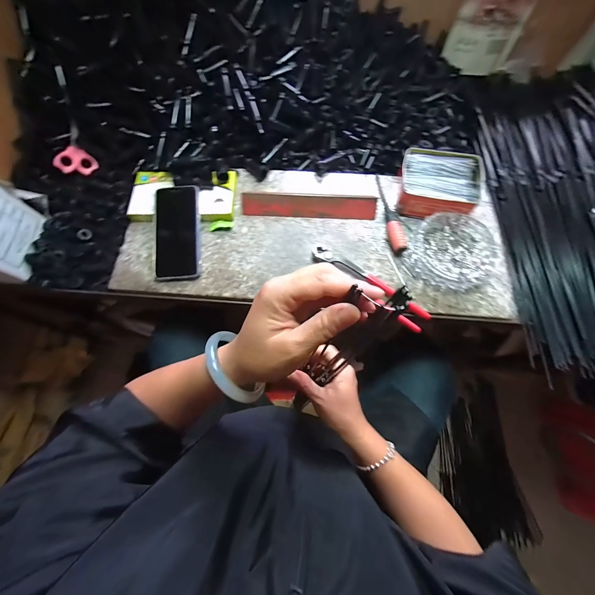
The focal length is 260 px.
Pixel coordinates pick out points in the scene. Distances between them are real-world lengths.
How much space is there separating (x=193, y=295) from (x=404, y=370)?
0.410 metres

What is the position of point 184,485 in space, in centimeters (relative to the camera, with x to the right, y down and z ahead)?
(-9.7, 16.1, 22.0)

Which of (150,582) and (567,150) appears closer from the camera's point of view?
(150,582)

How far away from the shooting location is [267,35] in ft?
1.487

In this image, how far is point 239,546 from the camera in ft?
0.673

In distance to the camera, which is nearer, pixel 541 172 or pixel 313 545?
pixel 313 545

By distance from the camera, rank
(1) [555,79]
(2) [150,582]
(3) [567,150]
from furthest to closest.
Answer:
(1) [555,79]
(3) [567,150]
(2) [150,582]

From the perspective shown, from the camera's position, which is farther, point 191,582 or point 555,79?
point 555,79

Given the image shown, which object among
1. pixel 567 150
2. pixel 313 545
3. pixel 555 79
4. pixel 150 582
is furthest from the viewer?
pixel 555 79

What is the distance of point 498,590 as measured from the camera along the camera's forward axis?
0.228m

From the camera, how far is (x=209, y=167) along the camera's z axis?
0.445 meters

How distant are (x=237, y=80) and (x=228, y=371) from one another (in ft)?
1.708

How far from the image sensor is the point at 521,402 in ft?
3.373

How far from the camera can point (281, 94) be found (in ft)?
1.503

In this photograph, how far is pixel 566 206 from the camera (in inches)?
16.75

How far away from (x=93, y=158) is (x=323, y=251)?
47.8 cm

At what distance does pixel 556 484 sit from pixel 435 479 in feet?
1.357

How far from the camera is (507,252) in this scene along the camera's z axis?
16.76 inches

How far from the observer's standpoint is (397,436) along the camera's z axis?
45.7 cm

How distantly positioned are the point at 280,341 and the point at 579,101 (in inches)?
28.08

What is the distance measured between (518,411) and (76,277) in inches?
58.54

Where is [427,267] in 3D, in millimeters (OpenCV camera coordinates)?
(202, -47, 396)

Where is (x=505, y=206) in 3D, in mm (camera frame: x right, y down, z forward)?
(360, -159, 444)
